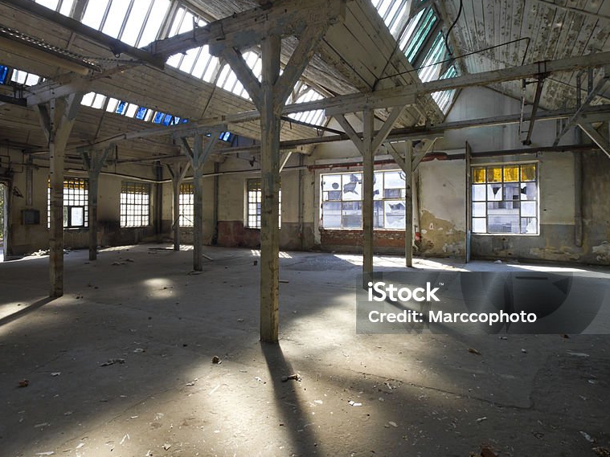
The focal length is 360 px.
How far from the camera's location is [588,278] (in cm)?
871

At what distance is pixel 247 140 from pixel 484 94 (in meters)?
9.36

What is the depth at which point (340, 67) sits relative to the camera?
5810mm

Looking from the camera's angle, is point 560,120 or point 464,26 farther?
point 560,120

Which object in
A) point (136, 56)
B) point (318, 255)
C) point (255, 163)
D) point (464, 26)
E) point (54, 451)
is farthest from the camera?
point (255, 163)

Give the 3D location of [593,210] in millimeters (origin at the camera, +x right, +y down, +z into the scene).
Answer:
(8289, -552, 11075)

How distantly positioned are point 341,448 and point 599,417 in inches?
73.8

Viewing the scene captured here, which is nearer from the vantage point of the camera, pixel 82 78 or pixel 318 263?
pixel 82 78

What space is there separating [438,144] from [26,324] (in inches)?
486

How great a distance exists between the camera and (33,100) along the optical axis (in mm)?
5876

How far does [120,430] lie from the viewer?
7.54 ft

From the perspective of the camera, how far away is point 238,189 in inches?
638

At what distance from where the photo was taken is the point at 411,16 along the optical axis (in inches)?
261

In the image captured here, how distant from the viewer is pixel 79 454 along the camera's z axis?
205 cm

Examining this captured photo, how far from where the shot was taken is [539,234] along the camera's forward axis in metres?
11.7

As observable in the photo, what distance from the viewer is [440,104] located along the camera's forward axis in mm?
12545

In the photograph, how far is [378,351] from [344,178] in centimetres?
1108

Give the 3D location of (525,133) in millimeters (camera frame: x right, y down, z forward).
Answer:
(6789, -2989, 11593)

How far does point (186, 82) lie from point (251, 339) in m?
7.15

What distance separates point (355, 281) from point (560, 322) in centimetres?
360

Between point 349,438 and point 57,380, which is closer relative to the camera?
point 349,438

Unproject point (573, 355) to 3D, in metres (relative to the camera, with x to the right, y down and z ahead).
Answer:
(2.69, 1.27, 3.93)

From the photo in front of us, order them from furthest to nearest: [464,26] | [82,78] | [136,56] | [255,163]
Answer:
[255,163]
[464,26]
[82,78]
[136,56]
